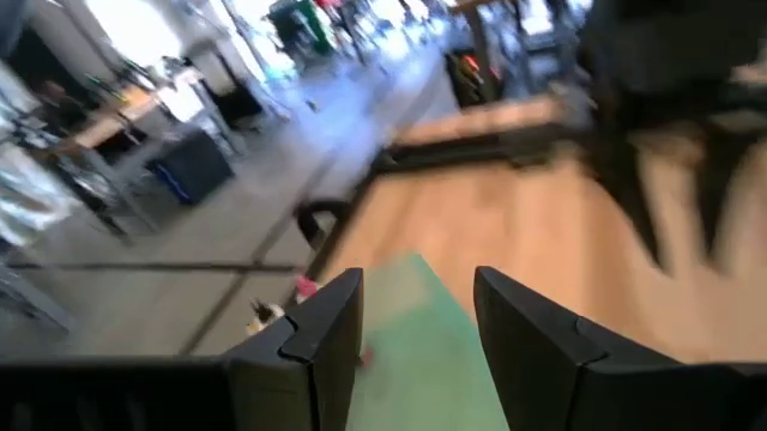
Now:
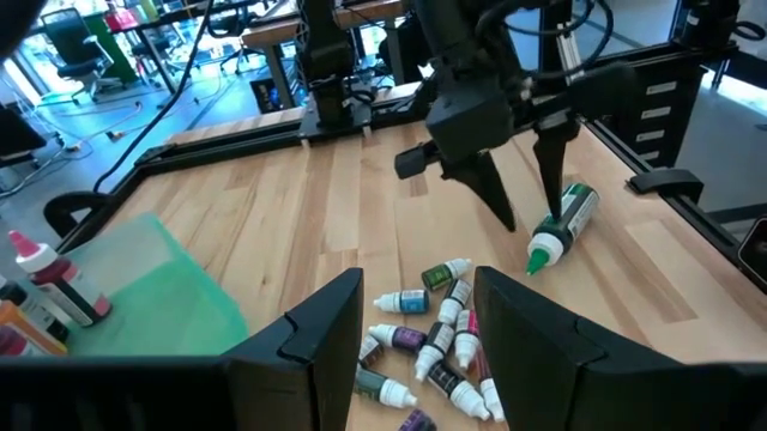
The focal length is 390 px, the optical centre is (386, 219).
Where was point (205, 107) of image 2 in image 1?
[392, 78]
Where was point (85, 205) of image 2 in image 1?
[326, 208]
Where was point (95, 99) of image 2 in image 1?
[301, 74]
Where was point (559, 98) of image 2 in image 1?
out of view
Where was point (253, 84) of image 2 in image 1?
[446, 56]
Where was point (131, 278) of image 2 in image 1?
[387, 317]
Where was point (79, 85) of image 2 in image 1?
[291, 63]
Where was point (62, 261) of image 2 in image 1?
hidden
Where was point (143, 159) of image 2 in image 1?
[377, 160]
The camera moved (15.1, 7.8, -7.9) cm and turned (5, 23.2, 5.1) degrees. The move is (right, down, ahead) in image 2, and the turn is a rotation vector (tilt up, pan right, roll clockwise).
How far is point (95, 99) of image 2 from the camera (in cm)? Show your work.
In image 1: (301, 74)
Lens distortion: small
With the camera's turn undone = (301, 74) rotated by (-5, -23.2, -5.1) degrees = (100, 104)
Parallax in x = 100 - 95 = 5 px, too small to triangulate
Estimated depth ≈ 454.6 cm
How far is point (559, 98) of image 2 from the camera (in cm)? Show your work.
In image 1: out of view, so can't triangulate
Estimated depth ≈ 27.5 cm
